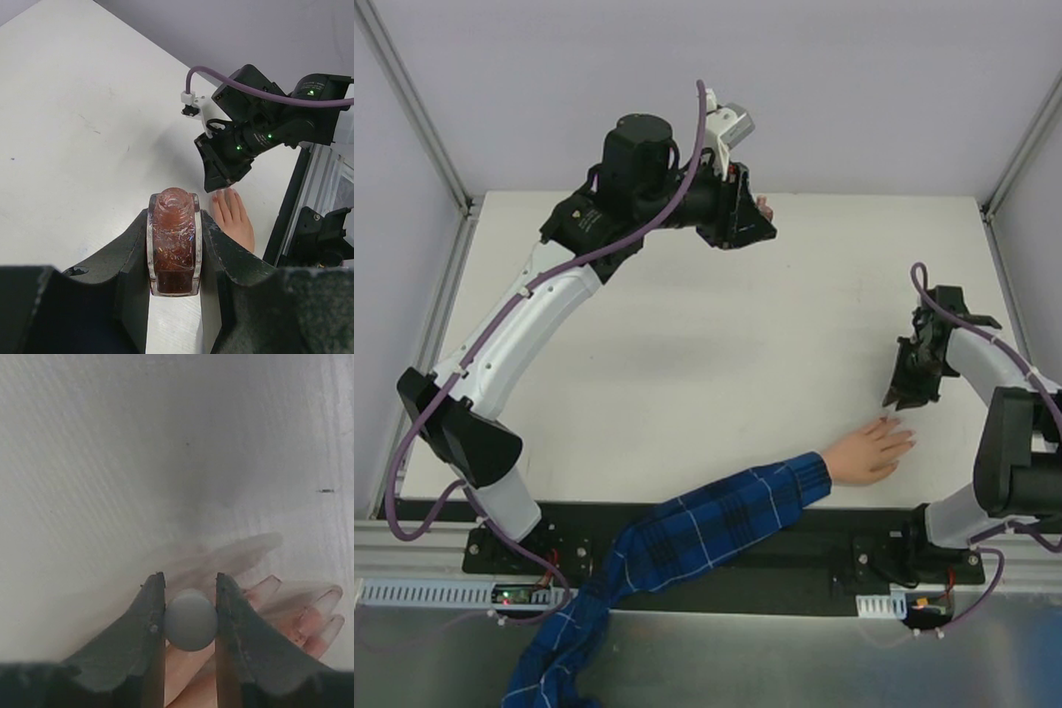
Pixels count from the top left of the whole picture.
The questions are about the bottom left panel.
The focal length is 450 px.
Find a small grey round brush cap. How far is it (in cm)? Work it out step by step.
Pixel: (191, 620)
Opposite edges: (190, 590), (190, 650)
Apparent size = 650 - 590 = 60 px
Physical size ≈ 1.7 cm
Depth = focal length × physical size / apparent size = 450 × 1.7 / 60 = 12.8 cm
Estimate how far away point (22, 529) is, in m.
0.18
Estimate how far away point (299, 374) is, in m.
0.12
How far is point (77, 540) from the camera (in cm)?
17.7
